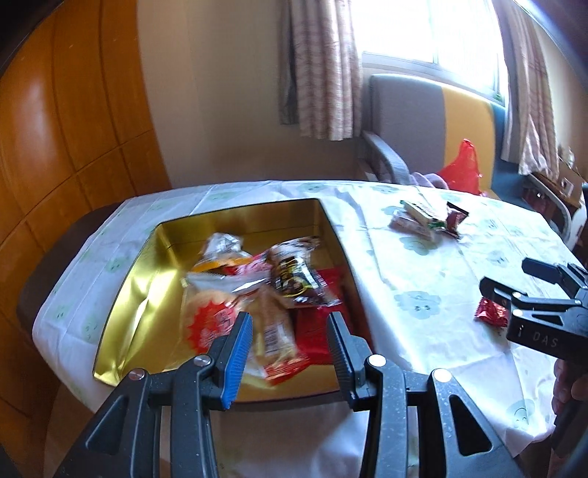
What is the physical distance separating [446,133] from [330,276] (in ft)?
3.83

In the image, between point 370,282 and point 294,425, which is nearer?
point 294,425

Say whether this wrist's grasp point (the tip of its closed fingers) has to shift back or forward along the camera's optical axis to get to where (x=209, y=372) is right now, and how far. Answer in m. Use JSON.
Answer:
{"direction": "back", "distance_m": 0.060}

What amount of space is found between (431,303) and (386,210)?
22.0 centimetres

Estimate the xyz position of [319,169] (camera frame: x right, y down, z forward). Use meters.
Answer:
(0.200, -0.573, 1.399)

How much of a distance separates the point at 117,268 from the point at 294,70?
4.089 ft

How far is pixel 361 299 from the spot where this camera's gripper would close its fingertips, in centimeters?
9.2

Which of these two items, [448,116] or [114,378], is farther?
[448,116]

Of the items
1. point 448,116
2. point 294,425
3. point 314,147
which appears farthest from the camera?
point 314,147

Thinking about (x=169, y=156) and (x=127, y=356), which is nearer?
(x=127, y=356)

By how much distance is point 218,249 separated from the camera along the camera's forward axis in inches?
11.17

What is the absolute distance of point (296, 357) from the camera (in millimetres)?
195

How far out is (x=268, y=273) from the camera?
0.25 meters

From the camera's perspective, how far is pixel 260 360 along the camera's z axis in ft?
0.62

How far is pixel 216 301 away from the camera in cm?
20.3

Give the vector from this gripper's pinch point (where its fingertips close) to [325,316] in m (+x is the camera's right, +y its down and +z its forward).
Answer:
(0.038, 0.027, 0.094)

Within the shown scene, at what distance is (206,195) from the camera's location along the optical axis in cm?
51.6

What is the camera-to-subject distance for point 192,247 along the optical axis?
14.30 inches

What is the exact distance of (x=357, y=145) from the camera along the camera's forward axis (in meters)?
1.23

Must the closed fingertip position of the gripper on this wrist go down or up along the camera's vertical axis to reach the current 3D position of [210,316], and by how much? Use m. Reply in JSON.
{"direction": "down", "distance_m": 0.020}

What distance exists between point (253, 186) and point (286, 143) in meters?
0.97

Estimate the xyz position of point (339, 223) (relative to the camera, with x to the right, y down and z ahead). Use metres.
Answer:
(0.084, -0.057, 0.372)

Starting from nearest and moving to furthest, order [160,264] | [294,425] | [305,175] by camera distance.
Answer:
1. [294,425]
2. [160,264]
3. [305,175]

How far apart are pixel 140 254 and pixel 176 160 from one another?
1547 mm

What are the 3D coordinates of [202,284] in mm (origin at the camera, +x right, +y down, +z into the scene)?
(-99, 32, 243)

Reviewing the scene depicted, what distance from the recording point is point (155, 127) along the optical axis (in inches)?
50.55

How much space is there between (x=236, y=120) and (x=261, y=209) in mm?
1239
